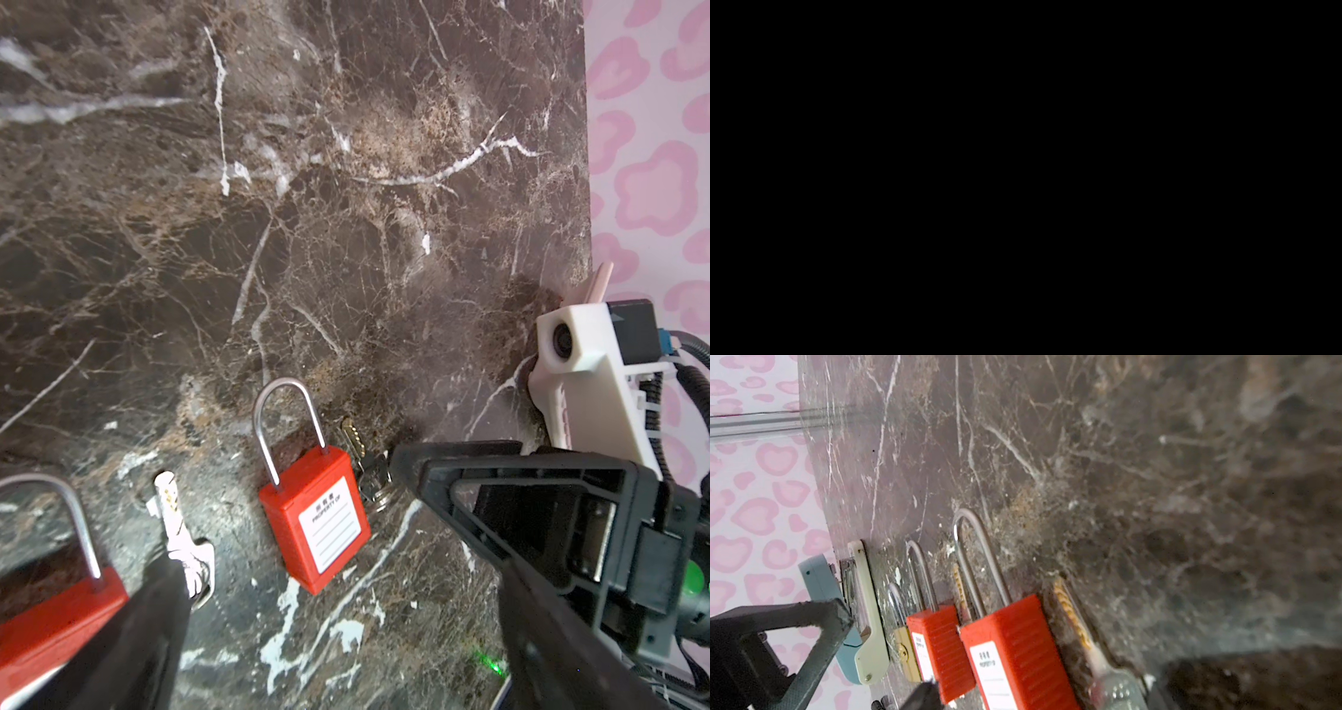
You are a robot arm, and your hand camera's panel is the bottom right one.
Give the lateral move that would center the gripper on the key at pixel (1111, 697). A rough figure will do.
Roughly 0.02 m right for the key at pixel (1111, 697).
